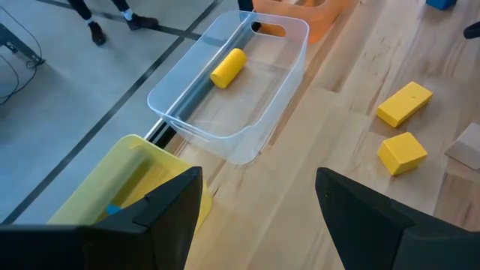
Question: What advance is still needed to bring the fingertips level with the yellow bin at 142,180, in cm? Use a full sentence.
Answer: The forward offset of the yellow bin at 142,180 from the gripper's fingertips along the gripper's axis is 19.1 centimeters.

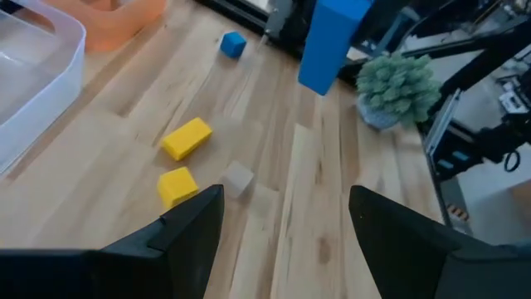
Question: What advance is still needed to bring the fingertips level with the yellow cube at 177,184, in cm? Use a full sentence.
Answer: The forward offset of the yellow cube at 177,184 from the gripper's fingertips along the gripper's axis is 15.1 centimeters.

